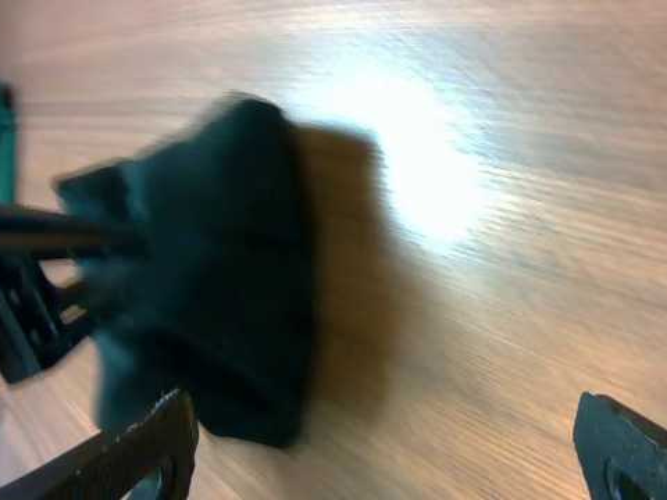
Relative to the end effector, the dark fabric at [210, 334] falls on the left.
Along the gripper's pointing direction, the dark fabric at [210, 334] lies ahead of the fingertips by 108 millimeters.
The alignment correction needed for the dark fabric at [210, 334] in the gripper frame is 90 millimeters left and 57 millimeters down.
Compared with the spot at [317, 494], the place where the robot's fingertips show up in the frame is higher.
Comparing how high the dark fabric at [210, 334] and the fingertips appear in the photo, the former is higher.
